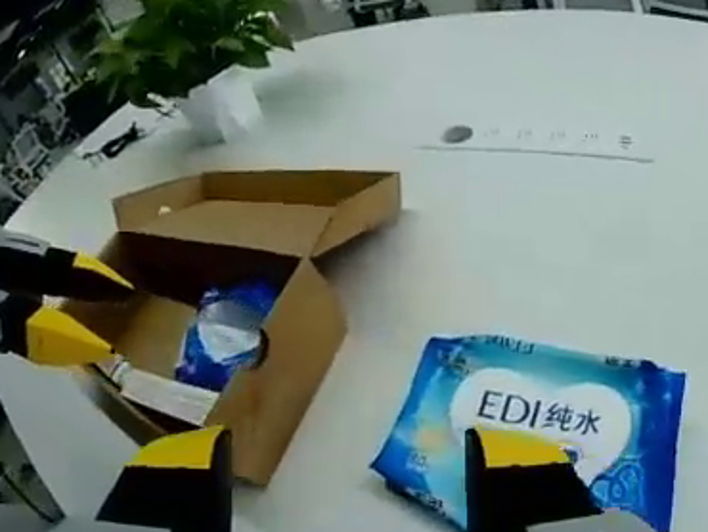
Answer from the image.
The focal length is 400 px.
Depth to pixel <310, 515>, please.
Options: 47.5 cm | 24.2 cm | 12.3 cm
24.2 cm
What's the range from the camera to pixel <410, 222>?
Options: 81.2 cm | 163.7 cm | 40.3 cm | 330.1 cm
40.3 cm
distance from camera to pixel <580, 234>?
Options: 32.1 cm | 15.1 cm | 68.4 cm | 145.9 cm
32.1 cm
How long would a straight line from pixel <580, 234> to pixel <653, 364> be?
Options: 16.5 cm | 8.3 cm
16.5 cm
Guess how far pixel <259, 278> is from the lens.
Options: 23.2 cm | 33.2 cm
33.2 cm
